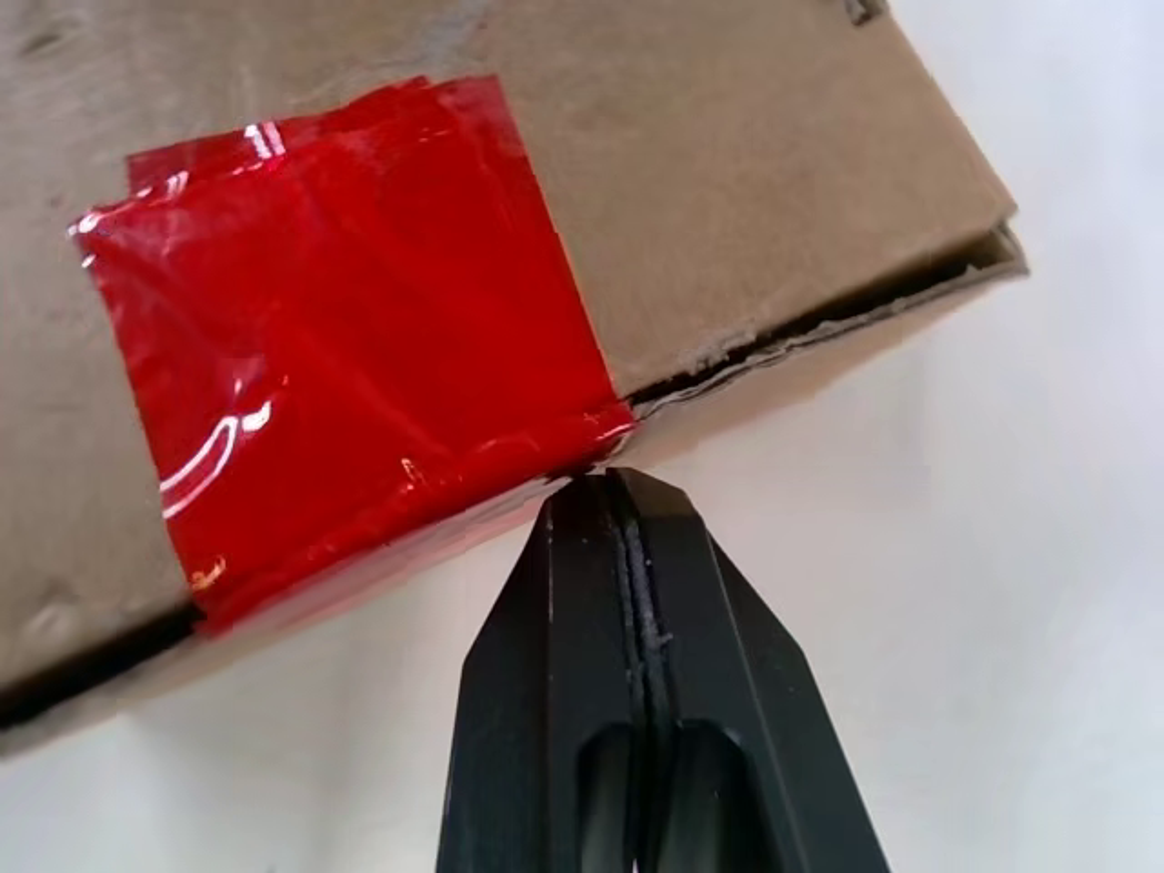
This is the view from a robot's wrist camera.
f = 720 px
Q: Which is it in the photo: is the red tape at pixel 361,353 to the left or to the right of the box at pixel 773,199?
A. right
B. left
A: B
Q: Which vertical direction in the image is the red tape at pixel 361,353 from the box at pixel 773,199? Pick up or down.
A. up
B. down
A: B
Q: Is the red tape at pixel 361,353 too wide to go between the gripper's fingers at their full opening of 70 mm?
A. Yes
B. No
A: B
